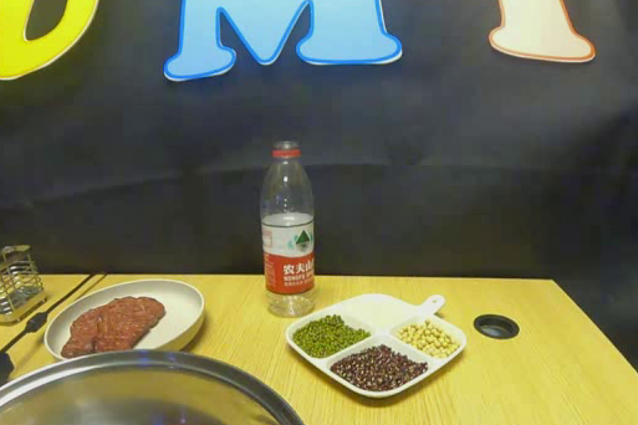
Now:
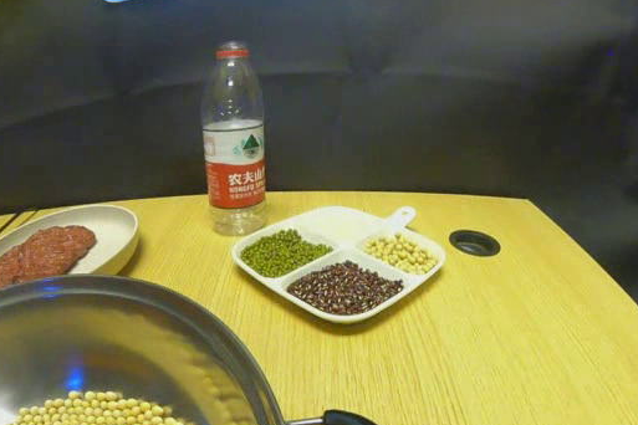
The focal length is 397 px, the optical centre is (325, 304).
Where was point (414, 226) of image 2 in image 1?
[442, 313]
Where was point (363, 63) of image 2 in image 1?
[401, 158]
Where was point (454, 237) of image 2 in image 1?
[478, 322]
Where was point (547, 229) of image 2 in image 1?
[565, 308]
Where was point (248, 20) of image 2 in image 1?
[296, 107]
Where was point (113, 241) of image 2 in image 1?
[182, 316]
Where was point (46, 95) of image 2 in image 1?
[115, 169]
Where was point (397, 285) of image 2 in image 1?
[422, 366]
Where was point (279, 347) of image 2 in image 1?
[322, 415]
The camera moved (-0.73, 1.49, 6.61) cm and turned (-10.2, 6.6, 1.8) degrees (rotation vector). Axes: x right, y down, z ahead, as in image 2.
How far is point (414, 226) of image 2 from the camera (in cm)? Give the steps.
In image 1: (442, 313)
Lens distortion: too large to triangulate
Estimated depth ≈ 42.6 cm
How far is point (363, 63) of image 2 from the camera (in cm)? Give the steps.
In image 1: (401, 158)
Lens distortion: too large to triangulate
Estimated depth ≈ 40.3 cm
